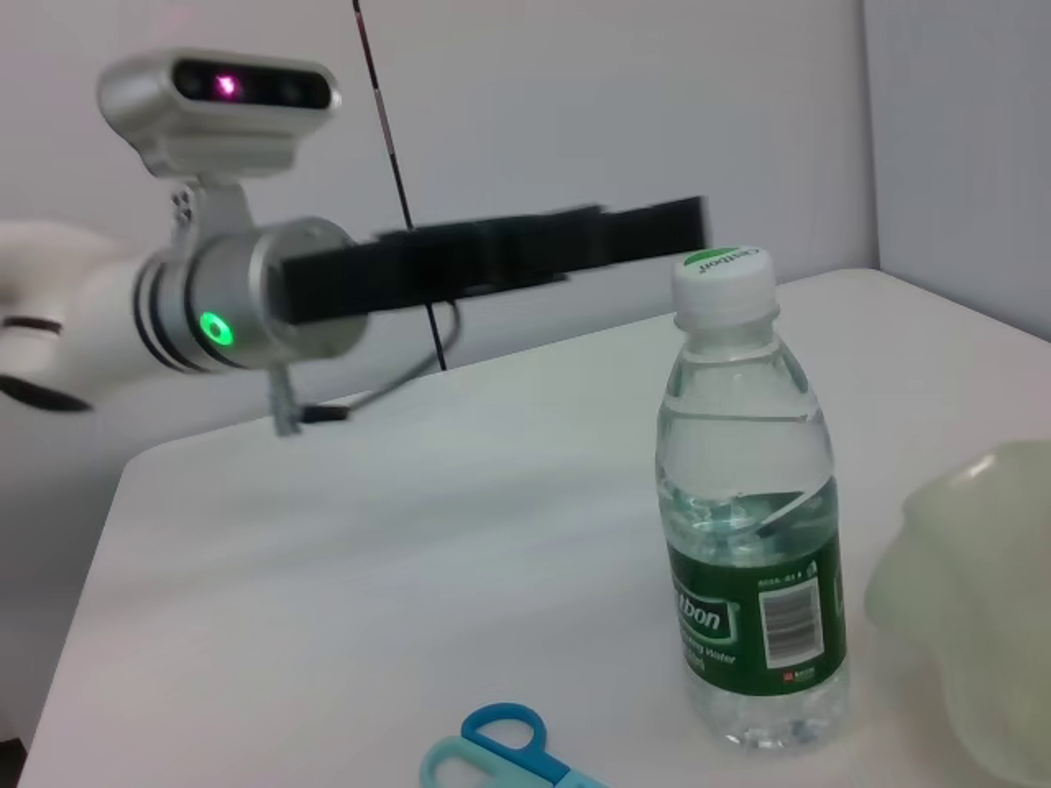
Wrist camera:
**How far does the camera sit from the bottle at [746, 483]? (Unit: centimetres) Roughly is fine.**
32 cm

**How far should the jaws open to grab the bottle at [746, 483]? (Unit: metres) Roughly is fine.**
0.06 m

